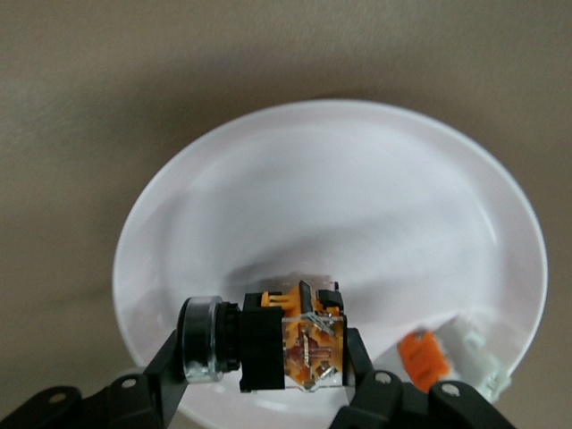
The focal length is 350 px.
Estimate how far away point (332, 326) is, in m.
0.132
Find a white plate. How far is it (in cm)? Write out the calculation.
Location: (370, 197)
Edges: (122, 230), (541, 237)
Span in the image = √((541 − 122)² + (237 − 230)²) = 419 px
Physical span ≈ 16.4 cm
Depth = focal length × physical span ÷ span in the image = 350 × 16.4 ÷ 419 = 13.7 cm
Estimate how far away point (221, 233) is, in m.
0.155
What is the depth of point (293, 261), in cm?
16.0
